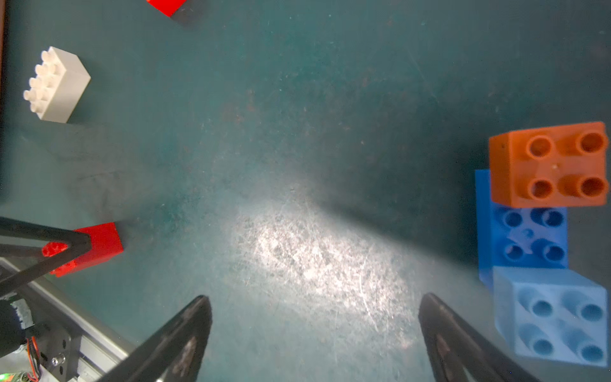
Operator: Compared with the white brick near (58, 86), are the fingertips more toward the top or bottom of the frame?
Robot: bottom
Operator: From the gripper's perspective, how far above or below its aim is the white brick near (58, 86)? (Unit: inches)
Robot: 3.0 up
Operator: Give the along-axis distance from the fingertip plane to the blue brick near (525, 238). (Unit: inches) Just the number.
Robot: 1.0
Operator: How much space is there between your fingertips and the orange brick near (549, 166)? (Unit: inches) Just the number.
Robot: 4.7
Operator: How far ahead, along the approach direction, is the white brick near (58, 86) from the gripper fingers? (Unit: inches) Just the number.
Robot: 6.9
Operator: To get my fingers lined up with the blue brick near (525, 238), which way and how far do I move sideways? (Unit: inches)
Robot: 4.4 to the right
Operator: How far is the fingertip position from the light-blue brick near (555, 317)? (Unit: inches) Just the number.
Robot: 4.3
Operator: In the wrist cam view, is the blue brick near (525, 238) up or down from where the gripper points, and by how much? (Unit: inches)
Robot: 0.7 up
